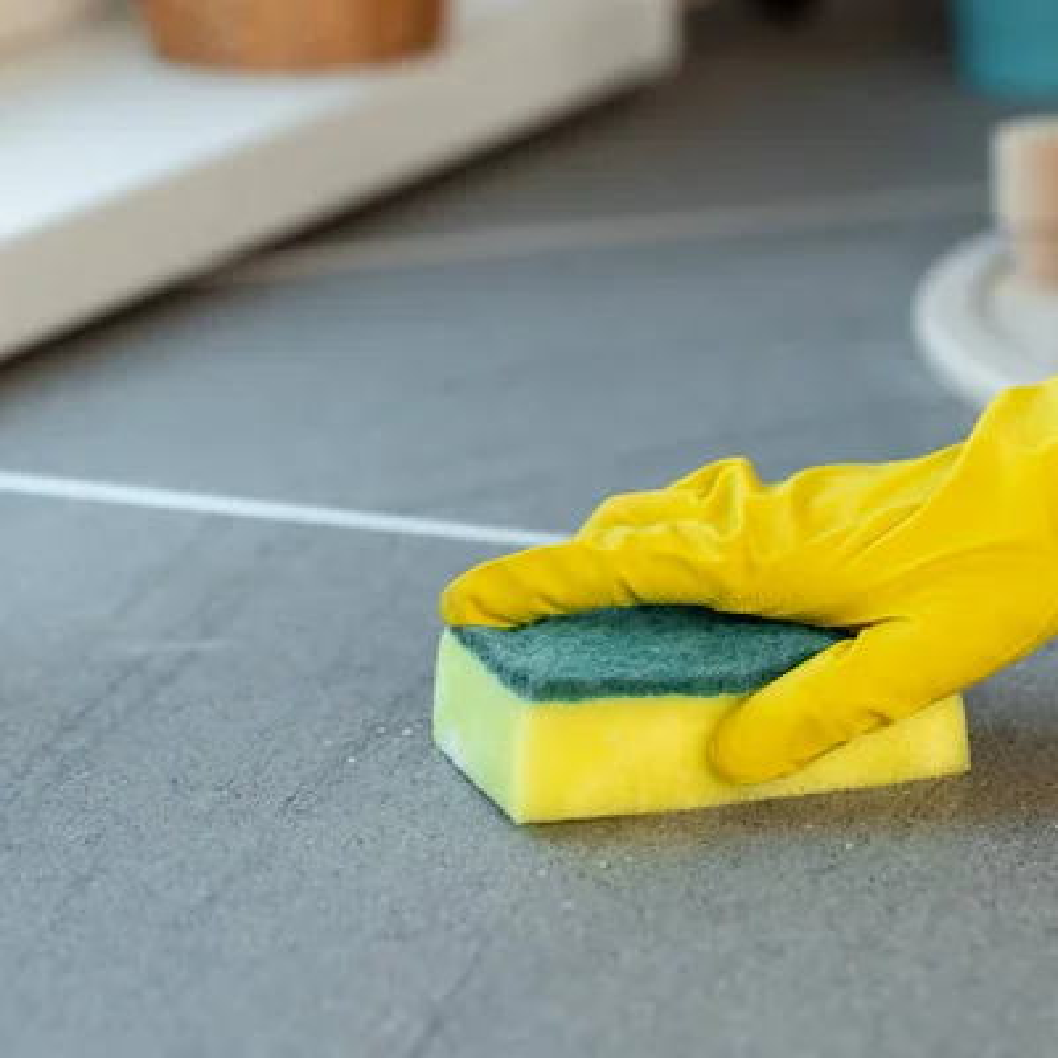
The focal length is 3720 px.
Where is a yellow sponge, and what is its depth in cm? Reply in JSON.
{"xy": [646, 712], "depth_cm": 86.2}
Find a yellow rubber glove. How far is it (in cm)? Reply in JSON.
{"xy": [1030, 493], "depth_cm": 87.4}
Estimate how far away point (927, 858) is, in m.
0.85
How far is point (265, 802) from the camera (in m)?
0.88
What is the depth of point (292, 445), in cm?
114.1
